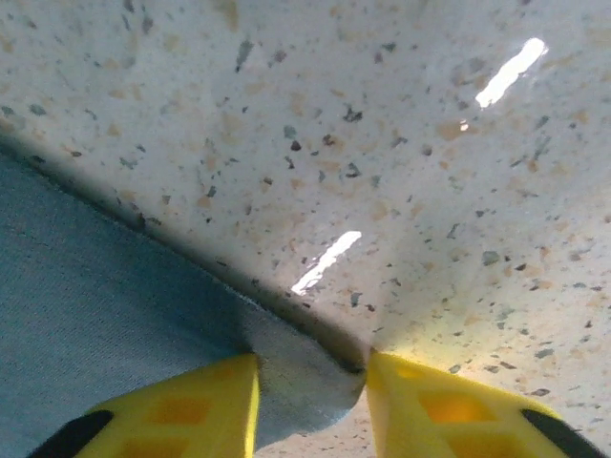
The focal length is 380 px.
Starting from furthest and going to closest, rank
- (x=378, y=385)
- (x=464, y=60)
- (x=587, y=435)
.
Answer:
(x=587, y=435), (x=378, y=385), (x=464, y=60)

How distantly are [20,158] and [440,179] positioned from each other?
0.240 ft

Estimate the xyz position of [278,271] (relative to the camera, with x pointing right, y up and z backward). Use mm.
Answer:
(-6, -8, -76)

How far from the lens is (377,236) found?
0.069m

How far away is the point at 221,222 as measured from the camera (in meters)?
0.070

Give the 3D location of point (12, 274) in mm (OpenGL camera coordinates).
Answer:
(-61, -9, -77)

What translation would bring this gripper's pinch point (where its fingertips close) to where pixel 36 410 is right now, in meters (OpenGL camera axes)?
(-0.084, -0.020, -0.020)

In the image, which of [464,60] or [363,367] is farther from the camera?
[363,367]

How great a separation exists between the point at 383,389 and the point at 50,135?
0.075m

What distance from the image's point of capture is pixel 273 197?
0.066 m

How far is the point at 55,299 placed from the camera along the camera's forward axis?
0.081 meters

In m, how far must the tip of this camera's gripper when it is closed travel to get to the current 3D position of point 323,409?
0.012

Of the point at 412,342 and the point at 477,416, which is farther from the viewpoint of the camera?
the point at 412,342

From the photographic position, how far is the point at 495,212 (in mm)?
64

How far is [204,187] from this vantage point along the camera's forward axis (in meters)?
0.066

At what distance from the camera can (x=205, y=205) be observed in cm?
6.8

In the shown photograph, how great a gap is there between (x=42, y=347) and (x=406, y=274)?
0.089 metres

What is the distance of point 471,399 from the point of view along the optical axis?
0.068 metres

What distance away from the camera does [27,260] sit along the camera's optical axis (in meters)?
0.075

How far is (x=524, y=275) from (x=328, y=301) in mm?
39

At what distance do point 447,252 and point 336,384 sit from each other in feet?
0.146

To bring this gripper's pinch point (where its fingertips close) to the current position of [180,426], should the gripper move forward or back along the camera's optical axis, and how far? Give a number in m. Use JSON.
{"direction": "back", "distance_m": 0.033}

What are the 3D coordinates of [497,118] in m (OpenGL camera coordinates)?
(0.028, 0.017, -0.055)

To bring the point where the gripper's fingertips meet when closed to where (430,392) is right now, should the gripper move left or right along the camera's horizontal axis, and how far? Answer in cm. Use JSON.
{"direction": "right", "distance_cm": 2.2}

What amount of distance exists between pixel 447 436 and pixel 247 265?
0.150 feet

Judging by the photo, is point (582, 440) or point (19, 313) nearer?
point (582, 440)

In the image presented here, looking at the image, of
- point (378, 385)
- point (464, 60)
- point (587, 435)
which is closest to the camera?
point (464, 60)
